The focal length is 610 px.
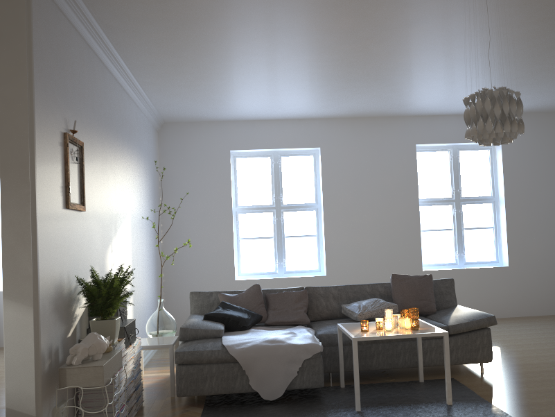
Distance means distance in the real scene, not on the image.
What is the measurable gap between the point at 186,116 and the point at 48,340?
4.76 metres

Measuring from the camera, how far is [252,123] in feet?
26.9

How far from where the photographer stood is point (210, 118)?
26.0 ft

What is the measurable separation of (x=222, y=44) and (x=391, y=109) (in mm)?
3382

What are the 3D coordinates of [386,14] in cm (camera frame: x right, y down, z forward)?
(79, -140, 444)

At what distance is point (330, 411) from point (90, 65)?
9.92 feet

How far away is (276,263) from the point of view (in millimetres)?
8311

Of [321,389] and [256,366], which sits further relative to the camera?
[321,389]

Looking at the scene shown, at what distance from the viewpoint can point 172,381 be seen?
4.86 meters

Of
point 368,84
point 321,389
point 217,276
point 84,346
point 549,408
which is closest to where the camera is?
point 84,346

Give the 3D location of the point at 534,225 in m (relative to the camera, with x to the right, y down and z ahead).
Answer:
(3.53, 0.23, 8.32)

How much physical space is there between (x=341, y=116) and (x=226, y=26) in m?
3.75

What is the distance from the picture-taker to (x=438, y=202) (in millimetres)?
8475

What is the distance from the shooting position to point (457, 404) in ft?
13.8

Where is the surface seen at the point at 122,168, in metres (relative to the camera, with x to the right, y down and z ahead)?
(-1.41, -0.37, 5.66)

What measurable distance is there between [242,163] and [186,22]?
4.02 metres

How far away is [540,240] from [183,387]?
582cm

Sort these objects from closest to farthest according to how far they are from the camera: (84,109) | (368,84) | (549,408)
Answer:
(549,408) → (84,109) → (368,84)

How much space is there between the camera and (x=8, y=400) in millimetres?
3146

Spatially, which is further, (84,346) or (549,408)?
(549,408)

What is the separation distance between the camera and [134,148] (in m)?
6.32

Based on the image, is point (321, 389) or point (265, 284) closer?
point (321, 389)

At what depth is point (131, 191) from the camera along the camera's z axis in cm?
603
